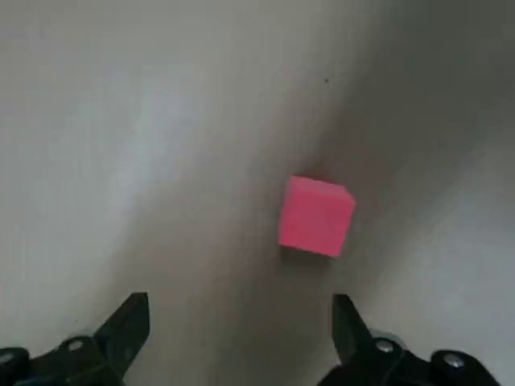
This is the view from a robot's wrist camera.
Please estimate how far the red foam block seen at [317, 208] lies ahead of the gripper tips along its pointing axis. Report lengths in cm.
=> 13.8 cm ahead.
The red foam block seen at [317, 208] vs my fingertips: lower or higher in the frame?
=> In the frame, the red foam block seen at [317, 208] appears higher than the fingertips.
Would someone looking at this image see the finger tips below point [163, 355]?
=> No.
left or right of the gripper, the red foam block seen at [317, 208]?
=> Right.
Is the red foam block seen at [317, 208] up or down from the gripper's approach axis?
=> Move up.
